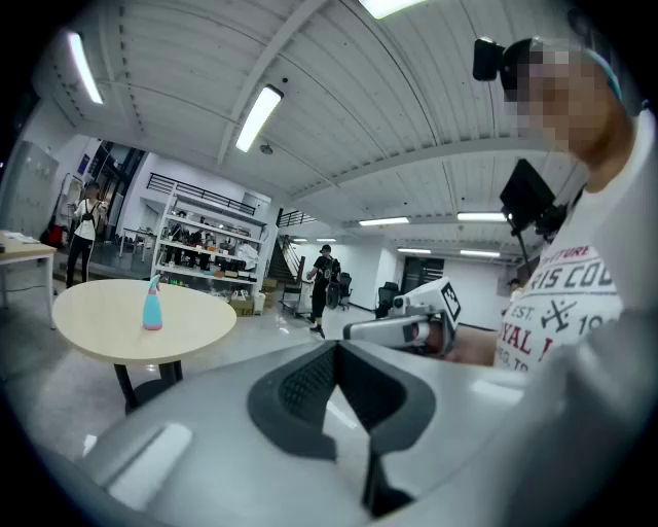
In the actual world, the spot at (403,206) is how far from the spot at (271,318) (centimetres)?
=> 374.4
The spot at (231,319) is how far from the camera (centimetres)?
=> 74.6
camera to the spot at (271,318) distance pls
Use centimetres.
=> 291.0
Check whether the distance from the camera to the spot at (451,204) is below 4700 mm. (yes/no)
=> Yes.
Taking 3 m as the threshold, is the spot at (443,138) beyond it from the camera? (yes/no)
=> No.
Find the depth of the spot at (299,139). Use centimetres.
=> 189.6
